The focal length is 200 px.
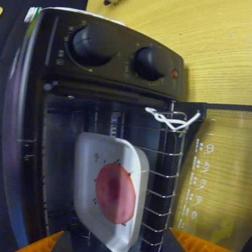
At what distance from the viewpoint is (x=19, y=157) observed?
0.369ft

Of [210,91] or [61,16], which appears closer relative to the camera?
[61,16]

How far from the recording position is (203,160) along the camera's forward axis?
20.7cm

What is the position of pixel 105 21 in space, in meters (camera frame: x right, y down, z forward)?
(-0.016, -0.106, 0.147)

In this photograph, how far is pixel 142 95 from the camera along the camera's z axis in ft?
0.623

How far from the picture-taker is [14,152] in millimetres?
115

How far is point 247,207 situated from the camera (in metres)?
0.165

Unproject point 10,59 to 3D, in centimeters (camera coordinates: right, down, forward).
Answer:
(-37.1, -27.0, 53.2)

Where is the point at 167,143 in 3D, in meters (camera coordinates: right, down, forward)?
(0.044, 0.021, 0.204)

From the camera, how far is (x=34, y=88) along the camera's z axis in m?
0.119

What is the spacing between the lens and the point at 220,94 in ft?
0.672

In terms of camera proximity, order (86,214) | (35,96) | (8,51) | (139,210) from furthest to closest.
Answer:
1. (8,51)
2. (86,214)
3. (139,210)
4. (35,96)

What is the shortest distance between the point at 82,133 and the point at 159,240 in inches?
7.68

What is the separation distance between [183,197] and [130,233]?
0.271 ft

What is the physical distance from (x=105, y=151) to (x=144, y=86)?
4.02 inches

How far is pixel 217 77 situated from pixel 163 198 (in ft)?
0.567

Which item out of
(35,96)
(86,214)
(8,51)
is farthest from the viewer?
(8,51)

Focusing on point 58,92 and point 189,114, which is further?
point 189,114

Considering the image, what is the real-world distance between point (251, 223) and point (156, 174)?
132 mm

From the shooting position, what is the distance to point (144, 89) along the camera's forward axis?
0.598 feet

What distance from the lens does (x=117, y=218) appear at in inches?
8.06

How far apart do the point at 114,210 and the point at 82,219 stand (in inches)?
3.24
